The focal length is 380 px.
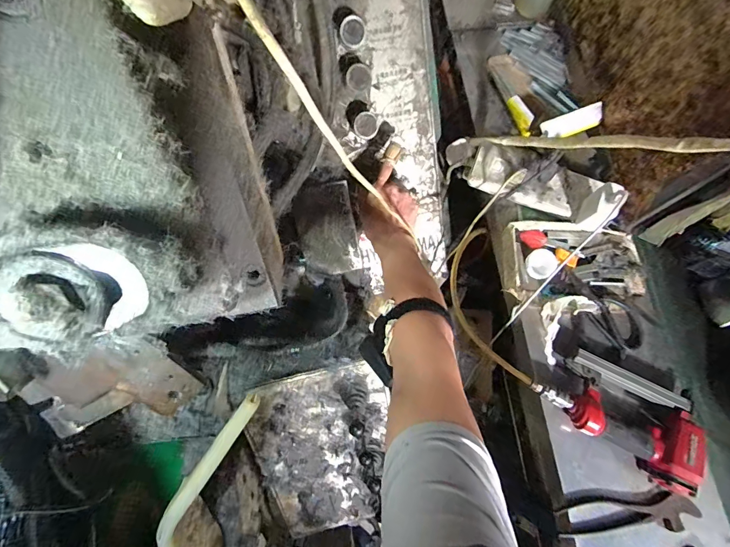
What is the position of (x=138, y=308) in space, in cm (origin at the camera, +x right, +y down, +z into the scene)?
(-9.6, 1.6, 16.5)

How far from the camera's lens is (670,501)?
21.25 inches

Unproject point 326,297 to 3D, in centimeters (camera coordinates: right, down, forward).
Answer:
(-6.9, 4.6, 69.9)

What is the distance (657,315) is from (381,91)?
0.595 m

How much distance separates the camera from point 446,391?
0.351 metres

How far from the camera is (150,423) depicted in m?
0.437

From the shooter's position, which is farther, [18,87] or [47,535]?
[47,535]

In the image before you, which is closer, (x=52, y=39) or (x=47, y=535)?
(x=52, y=39)

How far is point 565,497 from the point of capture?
53.1cm

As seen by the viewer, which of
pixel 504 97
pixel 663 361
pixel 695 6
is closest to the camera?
pixel 695 6

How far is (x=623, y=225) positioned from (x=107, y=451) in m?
0.817

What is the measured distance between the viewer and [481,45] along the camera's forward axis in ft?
2.412

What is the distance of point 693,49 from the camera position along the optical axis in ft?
1.618

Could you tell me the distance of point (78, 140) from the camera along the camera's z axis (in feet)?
0.521

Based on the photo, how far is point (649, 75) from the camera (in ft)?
1.850

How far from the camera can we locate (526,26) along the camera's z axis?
29.58 inches

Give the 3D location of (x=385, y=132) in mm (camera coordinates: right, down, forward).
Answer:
(36, -238, 666)

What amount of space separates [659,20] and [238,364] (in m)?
0.763

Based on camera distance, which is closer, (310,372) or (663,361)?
(310,372)

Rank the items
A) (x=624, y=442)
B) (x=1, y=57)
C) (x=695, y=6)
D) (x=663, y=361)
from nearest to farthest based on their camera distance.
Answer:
(x=1, y=57), (x=695, y=6), (x=624, y=442), (x=663, y=361)

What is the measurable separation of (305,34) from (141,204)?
1.663 ft

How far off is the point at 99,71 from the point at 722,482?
3.073 feet

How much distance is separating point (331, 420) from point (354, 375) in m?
0.091
